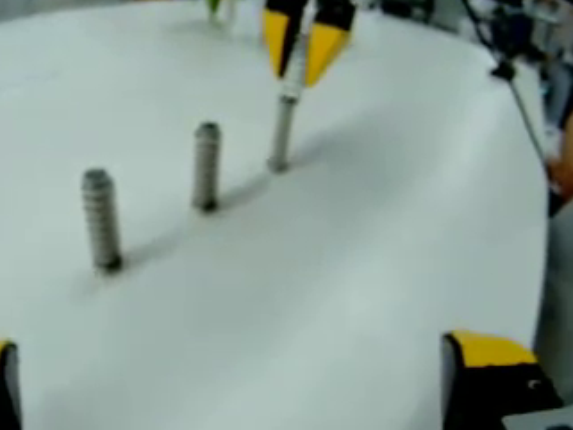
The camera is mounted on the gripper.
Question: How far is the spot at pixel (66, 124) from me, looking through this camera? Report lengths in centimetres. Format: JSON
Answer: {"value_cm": 29.8}

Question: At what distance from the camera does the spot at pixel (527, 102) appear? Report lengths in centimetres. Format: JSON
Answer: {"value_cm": 69.5}

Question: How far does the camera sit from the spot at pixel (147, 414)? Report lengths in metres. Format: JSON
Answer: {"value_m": 0.128}

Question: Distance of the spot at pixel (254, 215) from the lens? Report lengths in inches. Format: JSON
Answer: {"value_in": 9.6}

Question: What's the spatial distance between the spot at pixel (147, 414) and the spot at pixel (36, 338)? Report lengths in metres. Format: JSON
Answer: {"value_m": 0.063}

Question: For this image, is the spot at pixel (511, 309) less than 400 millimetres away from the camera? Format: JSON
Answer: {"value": true}

